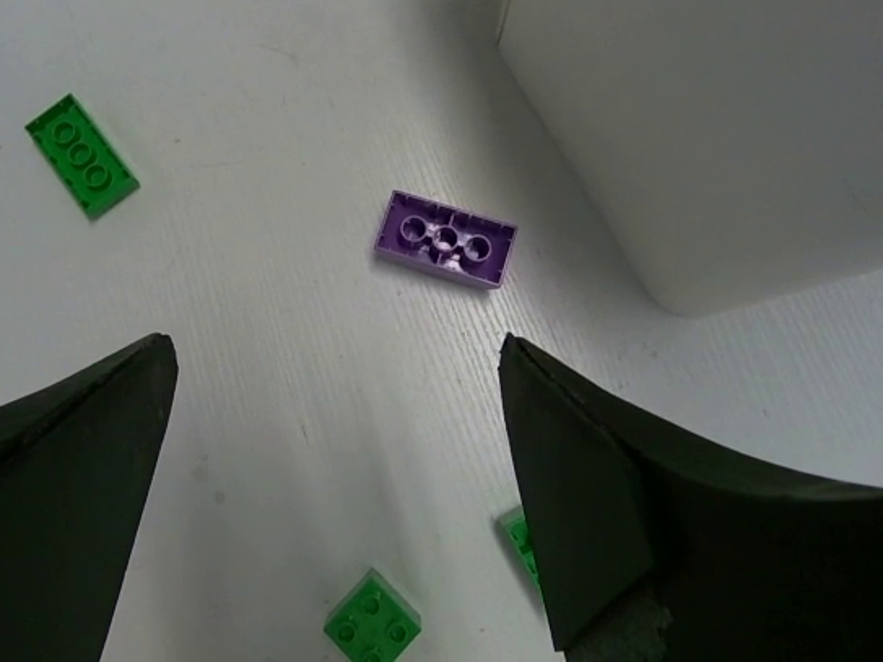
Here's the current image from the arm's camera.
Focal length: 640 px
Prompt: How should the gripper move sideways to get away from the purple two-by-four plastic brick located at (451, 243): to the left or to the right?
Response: Left.

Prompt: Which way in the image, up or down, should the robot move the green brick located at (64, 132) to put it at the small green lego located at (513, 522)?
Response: Down.

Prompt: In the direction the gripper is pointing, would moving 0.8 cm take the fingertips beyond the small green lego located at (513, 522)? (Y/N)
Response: N.

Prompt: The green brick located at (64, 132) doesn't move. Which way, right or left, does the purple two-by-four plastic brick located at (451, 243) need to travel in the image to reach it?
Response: Left.

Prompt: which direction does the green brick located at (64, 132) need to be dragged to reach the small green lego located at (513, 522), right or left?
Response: Right.

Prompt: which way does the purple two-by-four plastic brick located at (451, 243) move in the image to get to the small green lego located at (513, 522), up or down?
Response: Down.

